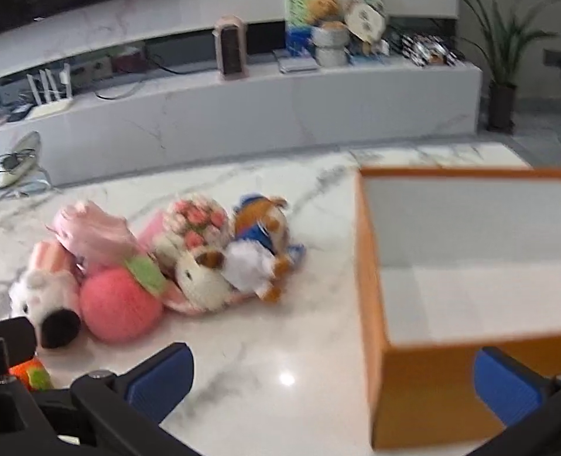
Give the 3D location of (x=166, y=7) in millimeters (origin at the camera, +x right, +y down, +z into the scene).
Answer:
(-499, -911, 1628)

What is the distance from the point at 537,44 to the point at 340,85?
3.767 feet

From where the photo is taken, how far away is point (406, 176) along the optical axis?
0.39 meters

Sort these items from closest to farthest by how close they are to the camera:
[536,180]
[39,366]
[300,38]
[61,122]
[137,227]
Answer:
[39,366] → [536,180] → [137,227] → [61,122] → [300,38]

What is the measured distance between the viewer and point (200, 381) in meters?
0.35

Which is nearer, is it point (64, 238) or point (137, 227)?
point (64, 238)

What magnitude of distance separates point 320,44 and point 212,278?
148.0 centimetres

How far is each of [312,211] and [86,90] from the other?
1.57 metres

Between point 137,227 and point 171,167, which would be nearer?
point 137,227

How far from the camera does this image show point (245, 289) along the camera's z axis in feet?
1.32

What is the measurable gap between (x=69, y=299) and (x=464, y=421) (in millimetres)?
353

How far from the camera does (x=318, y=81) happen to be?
5.273 ft

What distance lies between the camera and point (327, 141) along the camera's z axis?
1745 mm

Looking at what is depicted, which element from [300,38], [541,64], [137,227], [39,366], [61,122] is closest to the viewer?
[39,366]

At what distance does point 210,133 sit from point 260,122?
0.650ft

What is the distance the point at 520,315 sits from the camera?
14.54 inches

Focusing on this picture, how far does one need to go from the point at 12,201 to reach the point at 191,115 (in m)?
1.02

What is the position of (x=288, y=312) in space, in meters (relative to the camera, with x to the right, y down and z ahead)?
(0.007, 0.080, 0.414)

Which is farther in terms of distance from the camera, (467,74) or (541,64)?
(541,64)

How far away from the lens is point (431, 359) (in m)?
0.22

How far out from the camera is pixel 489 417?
25.0cm

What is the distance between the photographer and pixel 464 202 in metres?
0.40

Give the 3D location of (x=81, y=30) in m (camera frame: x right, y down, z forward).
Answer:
(-0.885, -0.847, 1.627)
